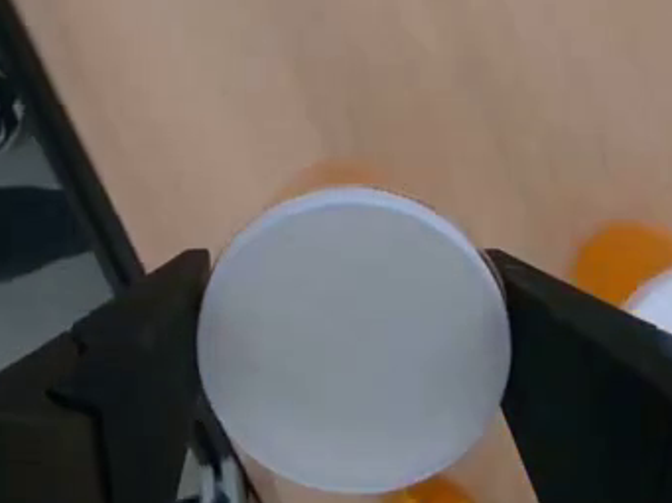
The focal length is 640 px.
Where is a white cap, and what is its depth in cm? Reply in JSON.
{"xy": [357, 348], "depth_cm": 8.8}
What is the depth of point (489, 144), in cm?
21.8
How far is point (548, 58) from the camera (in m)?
0.210
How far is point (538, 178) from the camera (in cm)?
21.6
